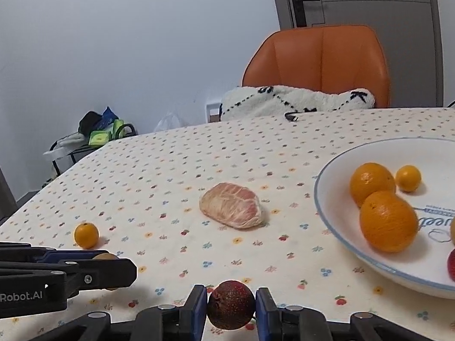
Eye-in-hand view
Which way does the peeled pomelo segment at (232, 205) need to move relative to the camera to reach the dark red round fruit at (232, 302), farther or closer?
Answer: closer
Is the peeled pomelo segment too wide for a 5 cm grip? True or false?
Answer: False.
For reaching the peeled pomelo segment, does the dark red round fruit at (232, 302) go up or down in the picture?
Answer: up
